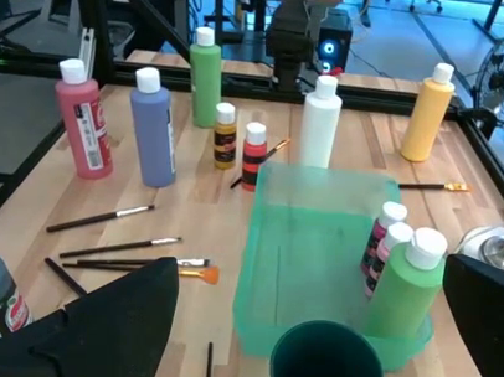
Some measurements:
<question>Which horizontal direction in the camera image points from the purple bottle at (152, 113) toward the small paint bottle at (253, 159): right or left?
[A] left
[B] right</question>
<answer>B</answer>
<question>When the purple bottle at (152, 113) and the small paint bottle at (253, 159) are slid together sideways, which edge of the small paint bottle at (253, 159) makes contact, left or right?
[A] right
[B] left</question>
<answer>B</answer>
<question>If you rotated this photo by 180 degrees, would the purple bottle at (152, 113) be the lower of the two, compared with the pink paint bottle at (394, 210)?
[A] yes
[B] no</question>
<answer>A</answer>
